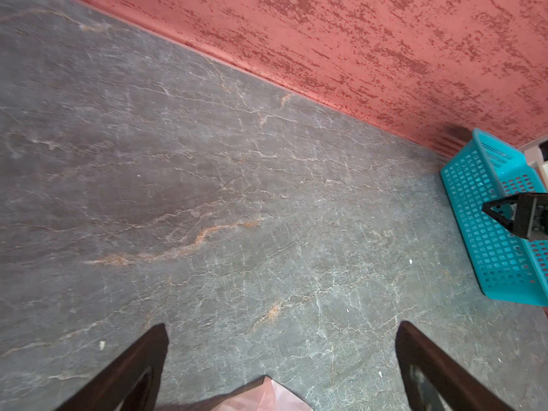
Query: The point at (x=360, y=134): more than 70 cm from the lens or not?
[A] Yes
[B] No
Result: B
Query: What's the distance from my viewpoint to the point at (x=204, y=148)?
[A] 132 cm
[B] 63 cm
[C] 30 cm
Result: C
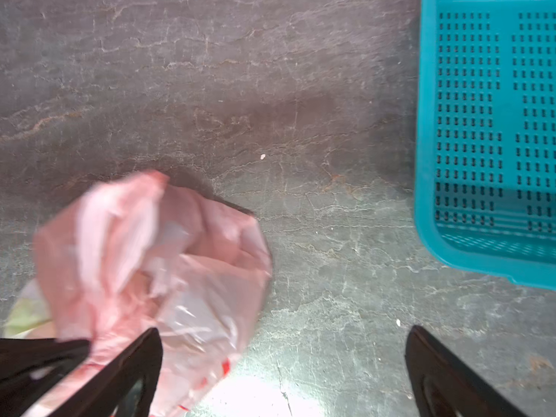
Query: The point at (x=180, y=412): more than 10 cm from the lens or not?
[A] Yes
[B] No
Result: A
Query: What's the distance from my viewpoint to the point at (x=230, y=9)?
[A] 160 cm
[B] 36 cm
[C] 335 cm
[D] 76 cm
Result: B
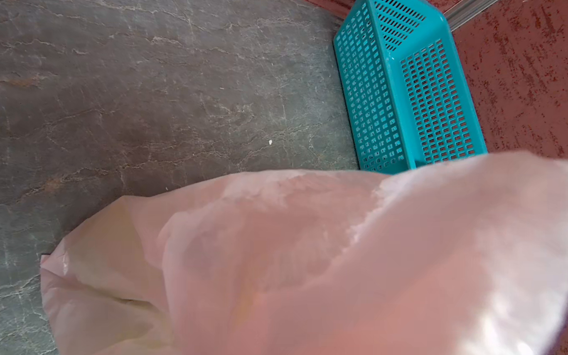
Query: The point at (x=114, y=97): more than 20 cm from the lens or not?
[A] Yes
[B] No
Result: A
Query: What's the distance from my viewpoint to the point at (x=253, y=11)?
[A] 156 cm
[B] 86 cm
[C] 284 cm
[D] 47 cm
Result: D
